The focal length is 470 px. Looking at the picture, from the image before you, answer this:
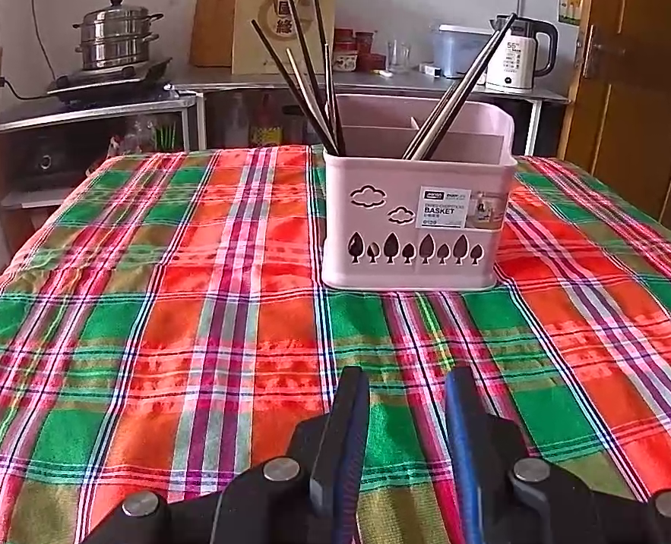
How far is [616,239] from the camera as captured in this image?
464mm

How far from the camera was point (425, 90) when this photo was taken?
4.032ft

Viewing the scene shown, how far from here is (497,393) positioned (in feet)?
0.911

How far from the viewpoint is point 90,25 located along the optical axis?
3.764 ft

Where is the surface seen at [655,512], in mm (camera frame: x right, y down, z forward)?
(51, 42, 57)

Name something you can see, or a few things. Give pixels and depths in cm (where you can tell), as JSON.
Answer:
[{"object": "pink utensil basket", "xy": [413, 225], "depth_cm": 35.6}, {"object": "plaid-covered table", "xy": [151, 335], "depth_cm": 31.8}, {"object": "wooden door", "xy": [651, 32], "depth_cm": 118.7}, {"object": "steamer pot", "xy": [117, 36], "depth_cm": 118.3}, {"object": "kettle", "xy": [519, 55], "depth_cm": 119.3}, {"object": "counter", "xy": [370, 85]}]

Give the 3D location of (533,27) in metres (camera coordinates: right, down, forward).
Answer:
(0.567, -0.735, 1.163)

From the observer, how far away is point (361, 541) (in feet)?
0.640

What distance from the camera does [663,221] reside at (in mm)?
1672

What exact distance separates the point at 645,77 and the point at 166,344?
5.608ft

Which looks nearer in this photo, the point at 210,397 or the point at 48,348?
the point at 210,397

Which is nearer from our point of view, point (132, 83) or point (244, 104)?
point (132, 83)

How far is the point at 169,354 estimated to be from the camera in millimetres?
304

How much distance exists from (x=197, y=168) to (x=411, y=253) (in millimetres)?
378

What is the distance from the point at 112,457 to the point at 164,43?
1640 millimetres

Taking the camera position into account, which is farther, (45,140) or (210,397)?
(45,140)

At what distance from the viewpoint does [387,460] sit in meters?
0.236

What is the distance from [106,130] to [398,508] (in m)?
1.428
